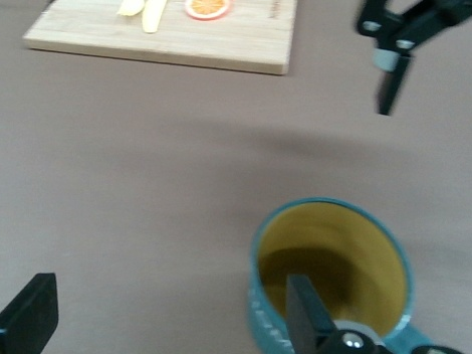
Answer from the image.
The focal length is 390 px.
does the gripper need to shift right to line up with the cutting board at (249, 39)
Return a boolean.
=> True
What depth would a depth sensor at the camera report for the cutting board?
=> About 45.9cm
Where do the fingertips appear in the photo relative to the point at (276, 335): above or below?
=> Above
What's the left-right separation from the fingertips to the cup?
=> 9.8cm to the right
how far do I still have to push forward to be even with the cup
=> About 9.8cm
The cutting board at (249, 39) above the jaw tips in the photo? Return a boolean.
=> True
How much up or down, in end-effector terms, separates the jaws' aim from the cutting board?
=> 16.5cm up
